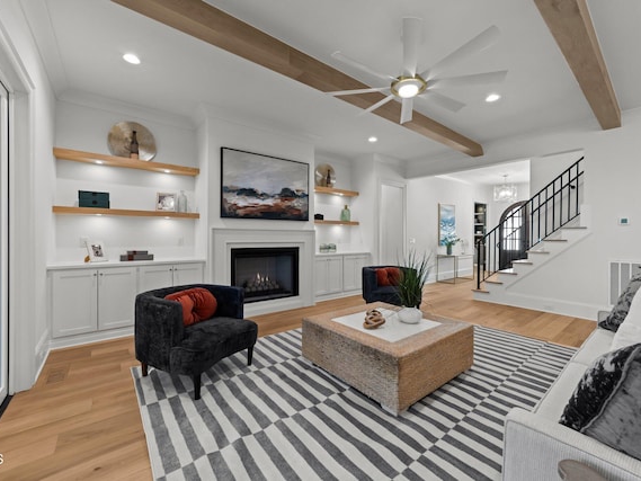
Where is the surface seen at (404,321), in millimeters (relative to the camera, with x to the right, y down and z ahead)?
(705, 673, 2501)

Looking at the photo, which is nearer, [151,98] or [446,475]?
[446,475]

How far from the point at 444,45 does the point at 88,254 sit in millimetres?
4271

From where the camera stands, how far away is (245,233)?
4.29m

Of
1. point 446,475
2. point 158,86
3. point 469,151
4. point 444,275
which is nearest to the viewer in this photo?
point 446,475

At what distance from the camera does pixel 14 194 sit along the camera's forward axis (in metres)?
2.29

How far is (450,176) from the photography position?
26.3 feet

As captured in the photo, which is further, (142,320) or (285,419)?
(142,320)

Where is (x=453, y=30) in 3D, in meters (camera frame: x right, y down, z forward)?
(1.05, -1.66, 2.37)

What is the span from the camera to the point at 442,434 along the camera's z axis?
5.74 feet

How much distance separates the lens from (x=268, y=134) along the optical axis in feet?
14.7

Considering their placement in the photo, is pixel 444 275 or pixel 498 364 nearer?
pixel 498 364

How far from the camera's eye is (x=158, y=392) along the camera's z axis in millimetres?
2257

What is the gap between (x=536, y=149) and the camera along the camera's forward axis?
14.9ft

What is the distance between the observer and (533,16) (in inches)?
87.1

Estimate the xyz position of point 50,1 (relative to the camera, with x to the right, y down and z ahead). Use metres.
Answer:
(-1.88, -1.66, 2.15)

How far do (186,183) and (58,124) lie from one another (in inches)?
57.0

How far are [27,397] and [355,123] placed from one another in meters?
4.41

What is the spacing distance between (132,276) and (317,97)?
2.96 m

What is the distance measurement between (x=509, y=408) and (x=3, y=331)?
358 centimetres

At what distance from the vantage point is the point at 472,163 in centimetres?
541

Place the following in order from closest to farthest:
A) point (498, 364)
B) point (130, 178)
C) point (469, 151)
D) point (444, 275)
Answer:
1. point (498, 364)
2. point (130, 178)
3. point (469, 151)
4. point (444, 275)

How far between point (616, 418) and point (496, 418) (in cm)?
130
